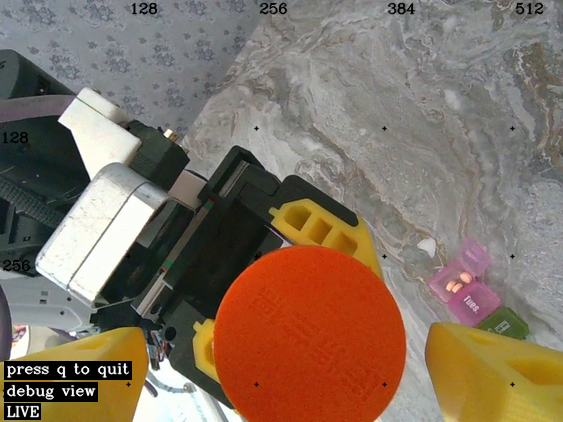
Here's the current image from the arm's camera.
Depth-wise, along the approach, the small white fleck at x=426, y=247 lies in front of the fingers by 26 centimetres.
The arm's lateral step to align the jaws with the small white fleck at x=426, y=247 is 16 centimetres right.
